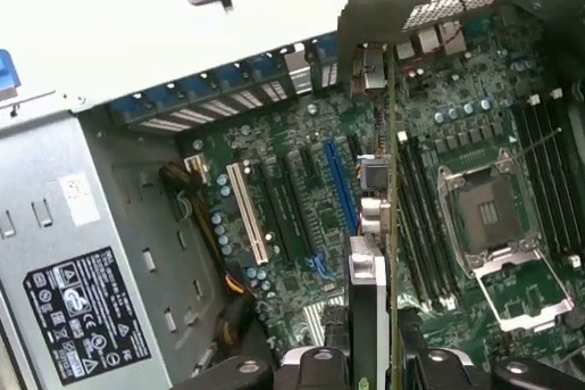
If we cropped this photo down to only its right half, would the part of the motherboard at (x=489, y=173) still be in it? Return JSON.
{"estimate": "yes"}
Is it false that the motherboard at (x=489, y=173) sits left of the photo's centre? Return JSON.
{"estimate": "yes"}
